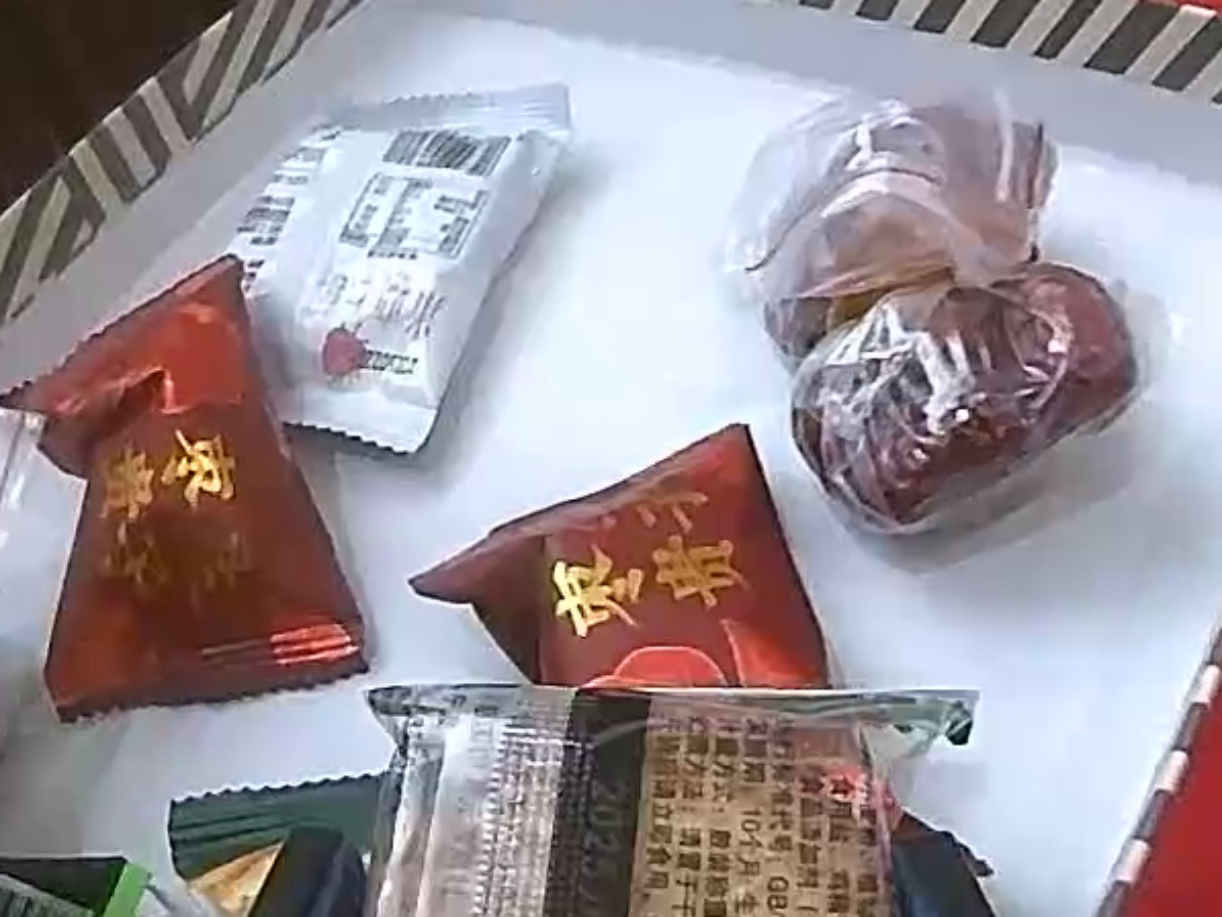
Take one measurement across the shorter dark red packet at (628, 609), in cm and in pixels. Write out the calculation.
Actual size ≈ 3.8 cm
Edges: (507, 653), (788, 552)
Apparent size = √((788 − 507)² + (653 − 552)²) = 299 px
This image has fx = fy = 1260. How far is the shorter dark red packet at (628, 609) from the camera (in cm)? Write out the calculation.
Depth = focal length × actual size / apparent size = 1260 × 3.8 / 299 = 16.0 cm
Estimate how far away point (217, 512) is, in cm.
18.0
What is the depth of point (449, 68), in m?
0.269
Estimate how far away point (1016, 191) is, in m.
0.176
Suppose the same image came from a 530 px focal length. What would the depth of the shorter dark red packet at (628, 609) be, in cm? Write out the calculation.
Depth = focal length × actual size / apparent size = 530 × 3.8 / 299 = 6.7 cm
